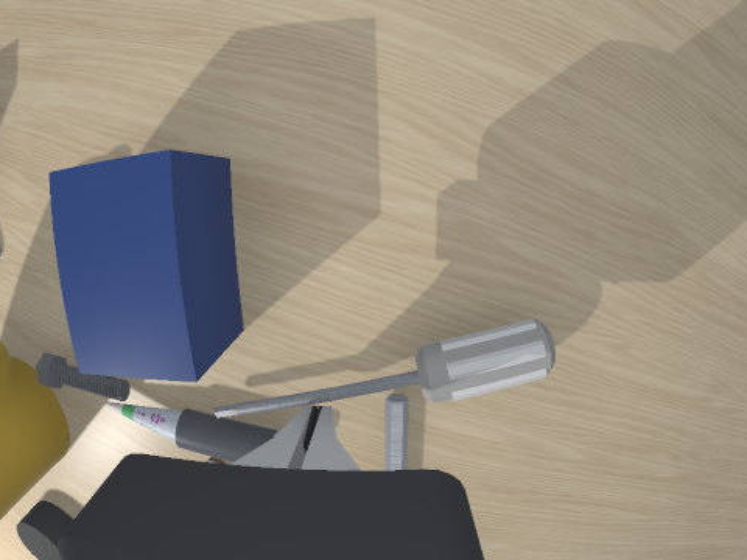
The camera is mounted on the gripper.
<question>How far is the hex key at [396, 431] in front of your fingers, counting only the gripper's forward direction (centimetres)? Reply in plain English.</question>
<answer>Along the tool axis, the hex key at [396, 431] sits beyond the tool tip by 0.5 centimetres.</answer>
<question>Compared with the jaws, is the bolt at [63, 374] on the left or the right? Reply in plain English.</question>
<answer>Horizontally, the bolt at [63, 374] is offset from the gripper to the left.</answer>
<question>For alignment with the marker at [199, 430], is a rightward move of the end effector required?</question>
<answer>no</answer>
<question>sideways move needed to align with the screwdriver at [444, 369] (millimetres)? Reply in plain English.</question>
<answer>The side offset from the fingertips to the screwdriver at [444, 369] works out to 45 millimetres right.</answer>
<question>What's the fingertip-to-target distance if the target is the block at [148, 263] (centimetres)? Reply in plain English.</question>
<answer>The straight-line distance between the gripper tips and the block at [148, 263] is 8.2 centimetres.</answer>
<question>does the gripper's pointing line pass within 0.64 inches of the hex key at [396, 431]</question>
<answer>no</answer>
